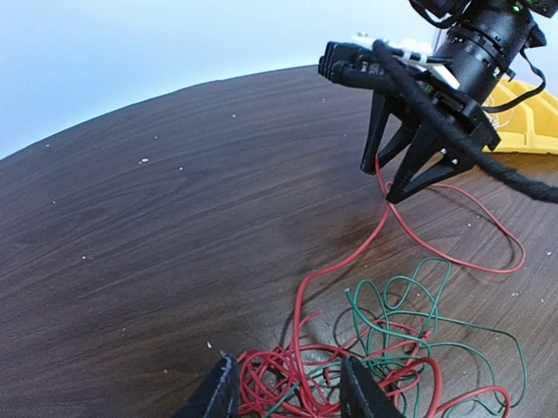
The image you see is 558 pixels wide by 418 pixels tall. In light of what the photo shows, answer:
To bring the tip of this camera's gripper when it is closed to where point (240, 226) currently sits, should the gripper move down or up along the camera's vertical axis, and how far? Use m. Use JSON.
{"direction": "up", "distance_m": 0.045}

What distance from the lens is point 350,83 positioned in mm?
156

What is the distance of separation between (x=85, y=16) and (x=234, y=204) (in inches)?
15.32

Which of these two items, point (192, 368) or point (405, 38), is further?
point (405, 38)

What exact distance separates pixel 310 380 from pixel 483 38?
10.97 inches

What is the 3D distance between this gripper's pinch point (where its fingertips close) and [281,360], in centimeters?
10.6

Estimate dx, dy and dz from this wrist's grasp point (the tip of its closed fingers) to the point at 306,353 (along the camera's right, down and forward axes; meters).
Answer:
(0.013, 0.044, 0.101)

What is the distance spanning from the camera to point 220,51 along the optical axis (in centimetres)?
45.8

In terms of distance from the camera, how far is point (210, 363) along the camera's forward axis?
18.6 centimetres

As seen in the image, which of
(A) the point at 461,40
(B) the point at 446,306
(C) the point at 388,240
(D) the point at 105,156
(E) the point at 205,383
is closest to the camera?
(E) the point at 205,383

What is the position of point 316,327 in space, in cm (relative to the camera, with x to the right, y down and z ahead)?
(2.2, 8.2, 20.8)

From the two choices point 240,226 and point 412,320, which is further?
point 240,226

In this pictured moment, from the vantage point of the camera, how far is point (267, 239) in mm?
258

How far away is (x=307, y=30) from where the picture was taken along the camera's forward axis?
19.59 inches

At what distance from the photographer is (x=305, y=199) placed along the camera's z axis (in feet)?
0.952

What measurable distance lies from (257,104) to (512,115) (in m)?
0.410

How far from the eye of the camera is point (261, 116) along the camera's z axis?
0.390 metres

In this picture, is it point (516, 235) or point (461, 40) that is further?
point (516, 235)

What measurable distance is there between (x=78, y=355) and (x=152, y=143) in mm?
270

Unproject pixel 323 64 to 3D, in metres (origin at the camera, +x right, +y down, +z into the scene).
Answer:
(0.024, -0.097, 0.167)

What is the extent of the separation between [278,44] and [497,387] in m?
0.604

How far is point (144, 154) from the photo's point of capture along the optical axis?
13.06 inches

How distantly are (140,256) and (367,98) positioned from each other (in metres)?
0.406

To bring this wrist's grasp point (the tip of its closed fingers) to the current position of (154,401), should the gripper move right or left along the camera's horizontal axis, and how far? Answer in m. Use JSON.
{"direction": "left", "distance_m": 0.093}

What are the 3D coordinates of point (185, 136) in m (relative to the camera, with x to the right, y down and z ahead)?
(-0.132, -0.106, 0.356)

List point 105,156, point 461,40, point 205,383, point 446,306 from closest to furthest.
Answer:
point 205,383
point 461,40
point 446,306
point 105,156

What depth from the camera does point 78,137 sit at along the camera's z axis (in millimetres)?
361
